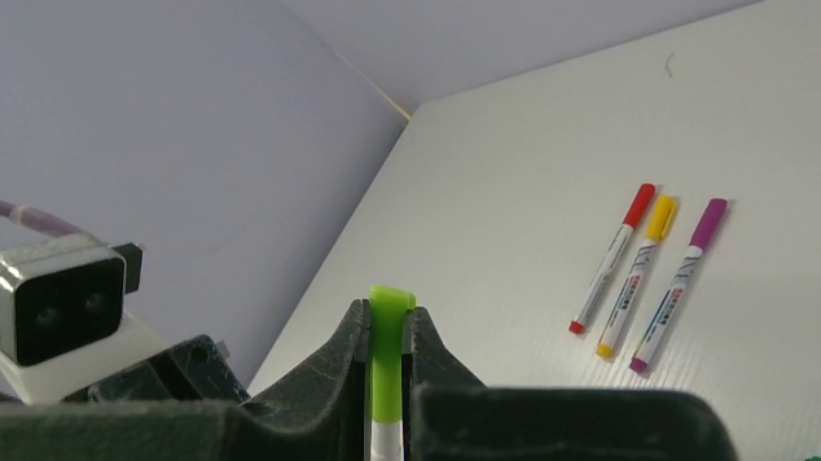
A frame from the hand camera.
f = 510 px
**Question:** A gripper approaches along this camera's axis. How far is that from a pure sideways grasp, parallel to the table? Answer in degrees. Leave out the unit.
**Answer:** 28

